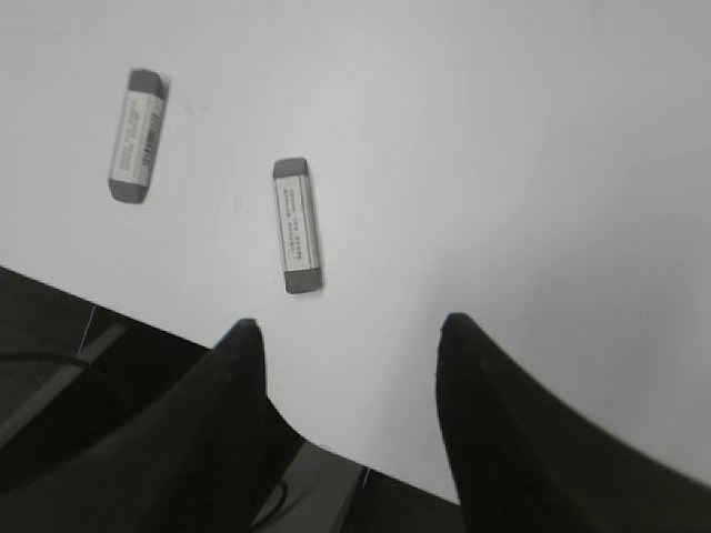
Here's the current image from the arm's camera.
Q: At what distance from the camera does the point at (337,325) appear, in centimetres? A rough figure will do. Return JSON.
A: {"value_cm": 25}
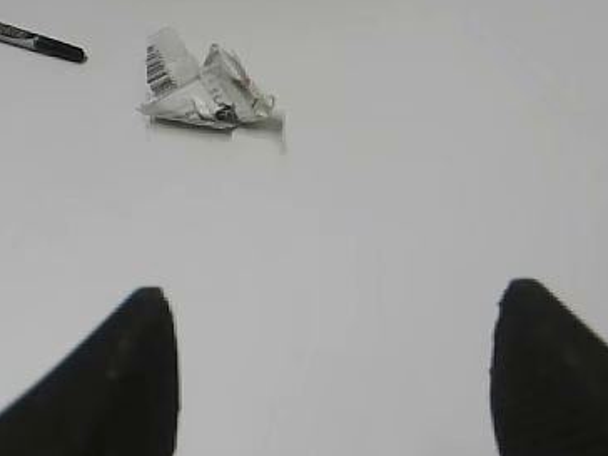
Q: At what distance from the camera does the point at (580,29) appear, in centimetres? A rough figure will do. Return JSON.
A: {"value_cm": 48}
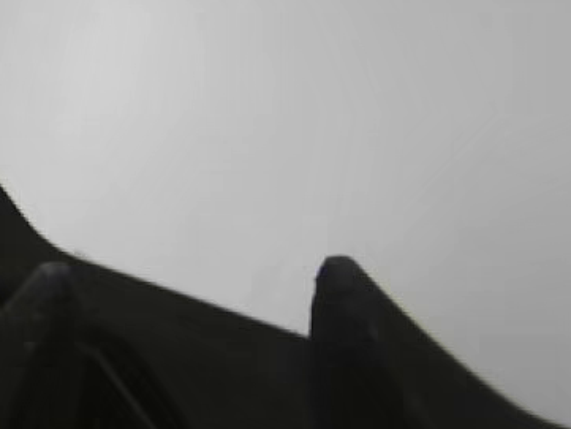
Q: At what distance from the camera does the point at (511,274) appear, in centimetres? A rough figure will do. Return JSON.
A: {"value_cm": 31}
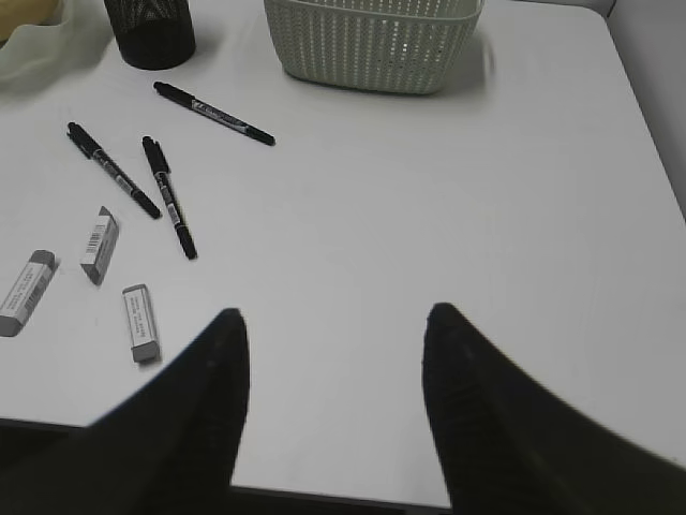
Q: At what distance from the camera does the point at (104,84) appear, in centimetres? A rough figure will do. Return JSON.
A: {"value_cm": 51}
